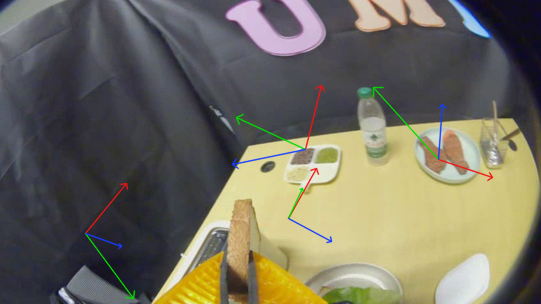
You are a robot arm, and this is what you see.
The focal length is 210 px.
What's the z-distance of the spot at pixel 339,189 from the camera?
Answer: The depth is 515 millimeters.
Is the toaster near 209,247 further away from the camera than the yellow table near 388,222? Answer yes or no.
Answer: no
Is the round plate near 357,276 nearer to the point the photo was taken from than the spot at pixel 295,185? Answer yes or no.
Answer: yes
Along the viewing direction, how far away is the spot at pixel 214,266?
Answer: I'd say 105 millimeters.
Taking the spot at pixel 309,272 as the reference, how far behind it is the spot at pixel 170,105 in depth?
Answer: Roughly 464 millimeters farther from the camera.
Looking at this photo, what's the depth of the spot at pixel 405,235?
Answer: The camera is 325 millimeters from the spot at pixel 405,235.
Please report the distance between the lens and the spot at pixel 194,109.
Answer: The depth is 882 millimeters.
